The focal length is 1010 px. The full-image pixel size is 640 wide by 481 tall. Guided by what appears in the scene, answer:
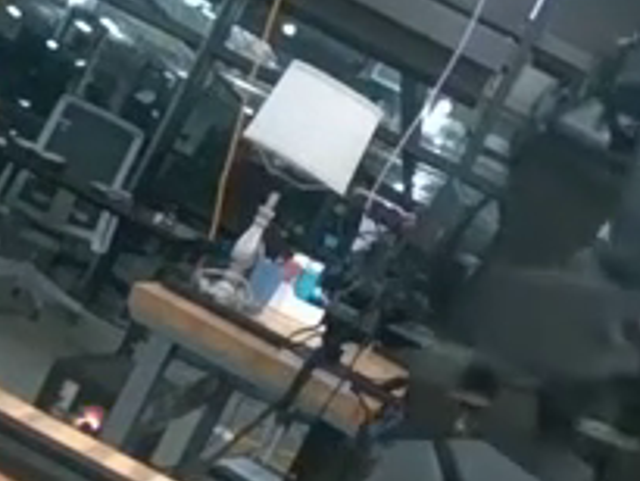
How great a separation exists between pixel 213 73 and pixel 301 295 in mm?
1845

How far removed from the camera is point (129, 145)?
12.319ft

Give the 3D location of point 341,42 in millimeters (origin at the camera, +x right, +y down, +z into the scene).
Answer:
(91, -771, 4013)

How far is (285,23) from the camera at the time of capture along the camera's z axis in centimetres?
403.5

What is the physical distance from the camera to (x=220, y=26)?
4.03 meters

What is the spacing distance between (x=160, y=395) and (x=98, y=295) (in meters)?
1.73

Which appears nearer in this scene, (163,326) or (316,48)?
(163,326)

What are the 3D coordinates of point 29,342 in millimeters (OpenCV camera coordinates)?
(-1048, 371, 3705)

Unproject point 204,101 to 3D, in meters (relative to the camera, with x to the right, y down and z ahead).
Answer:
(-0.441, -0.533, 3.982)

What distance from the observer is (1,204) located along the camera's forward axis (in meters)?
3.85

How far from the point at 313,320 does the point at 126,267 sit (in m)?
1.61

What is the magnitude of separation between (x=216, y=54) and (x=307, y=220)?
183.2cm

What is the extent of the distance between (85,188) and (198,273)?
162.1cm

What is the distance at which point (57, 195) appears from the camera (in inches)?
150.41

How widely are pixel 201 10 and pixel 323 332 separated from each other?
2293mm

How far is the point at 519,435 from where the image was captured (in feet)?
1.29

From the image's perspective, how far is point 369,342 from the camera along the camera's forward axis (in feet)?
6.81

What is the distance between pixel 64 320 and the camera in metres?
3.83

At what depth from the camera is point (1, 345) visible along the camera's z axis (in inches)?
140.75
